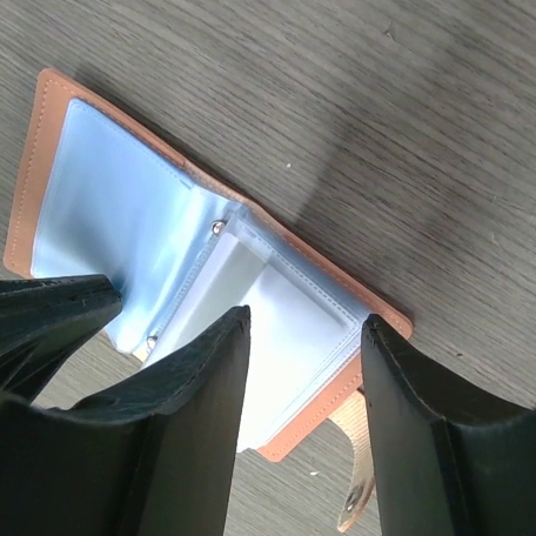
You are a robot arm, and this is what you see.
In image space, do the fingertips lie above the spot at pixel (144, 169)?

No

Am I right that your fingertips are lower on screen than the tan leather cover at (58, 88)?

Yes

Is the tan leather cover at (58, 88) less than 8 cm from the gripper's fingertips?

No

